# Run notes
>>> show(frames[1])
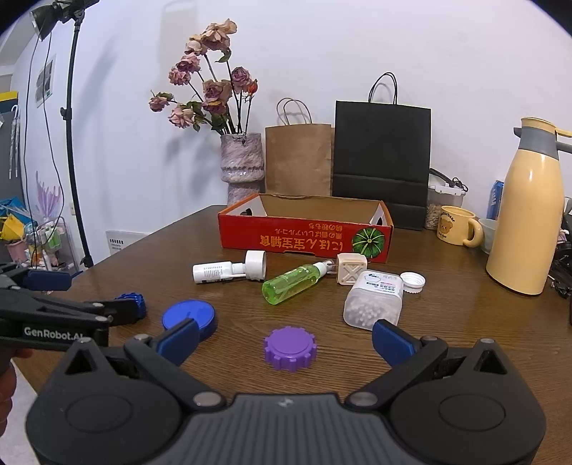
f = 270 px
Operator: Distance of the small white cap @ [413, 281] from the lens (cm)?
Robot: 36.9
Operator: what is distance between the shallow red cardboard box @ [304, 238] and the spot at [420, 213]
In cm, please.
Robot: 36.4
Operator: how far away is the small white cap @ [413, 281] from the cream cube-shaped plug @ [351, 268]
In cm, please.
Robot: 9.9
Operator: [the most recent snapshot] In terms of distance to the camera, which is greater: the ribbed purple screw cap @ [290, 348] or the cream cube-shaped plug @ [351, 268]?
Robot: cream cube-shaped plug
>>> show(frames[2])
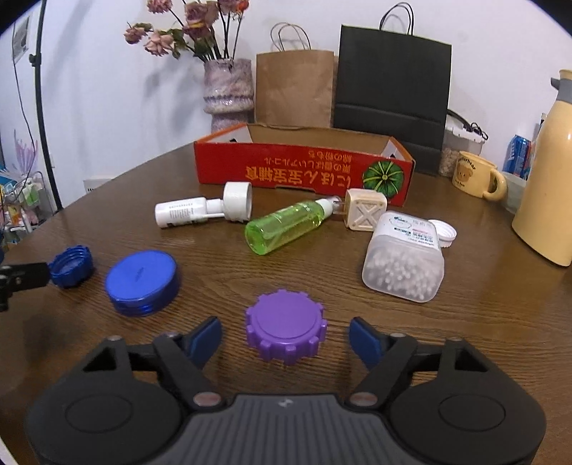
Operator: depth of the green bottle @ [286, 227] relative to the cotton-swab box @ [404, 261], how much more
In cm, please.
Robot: 5.6
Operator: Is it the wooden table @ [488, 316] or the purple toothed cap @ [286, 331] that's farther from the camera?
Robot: wooden table
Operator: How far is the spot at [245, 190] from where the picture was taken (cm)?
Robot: 28.1
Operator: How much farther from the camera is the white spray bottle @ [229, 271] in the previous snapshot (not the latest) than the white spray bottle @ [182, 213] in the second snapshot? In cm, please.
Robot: 11.6
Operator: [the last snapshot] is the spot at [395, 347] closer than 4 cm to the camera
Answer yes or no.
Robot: No
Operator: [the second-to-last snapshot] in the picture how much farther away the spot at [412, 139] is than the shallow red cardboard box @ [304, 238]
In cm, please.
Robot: 8.9
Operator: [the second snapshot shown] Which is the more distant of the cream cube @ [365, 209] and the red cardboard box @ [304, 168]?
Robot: red cardboard box
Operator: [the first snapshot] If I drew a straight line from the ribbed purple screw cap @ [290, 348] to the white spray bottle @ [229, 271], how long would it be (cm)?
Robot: 18.6
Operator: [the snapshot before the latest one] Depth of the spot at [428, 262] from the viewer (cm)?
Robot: 46.6
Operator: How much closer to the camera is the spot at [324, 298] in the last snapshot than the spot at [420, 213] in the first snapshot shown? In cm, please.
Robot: 42.4
